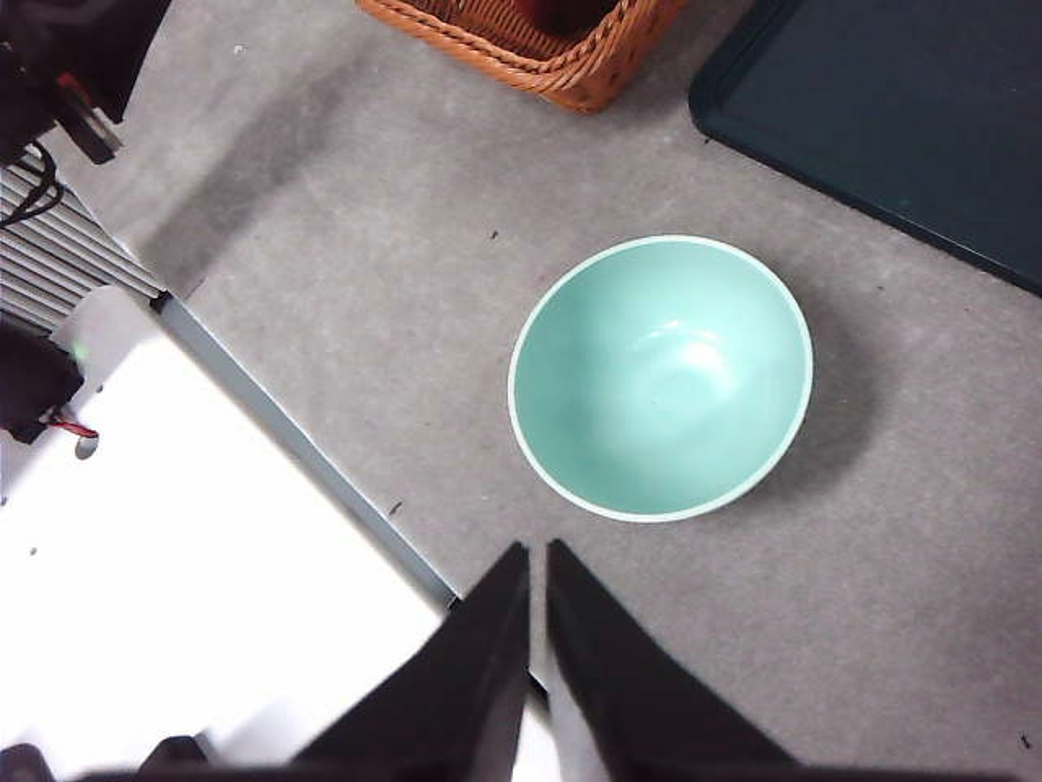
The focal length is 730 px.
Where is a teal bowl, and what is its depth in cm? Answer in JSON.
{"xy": [663, 362], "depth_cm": 34.3}
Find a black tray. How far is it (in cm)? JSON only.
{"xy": [899, 106], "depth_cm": 34.5}
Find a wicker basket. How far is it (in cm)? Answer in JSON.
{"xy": [580, 74], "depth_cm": 34.7}
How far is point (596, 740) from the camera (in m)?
0.077
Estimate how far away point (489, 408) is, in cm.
37.2
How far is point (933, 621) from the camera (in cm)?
27.4
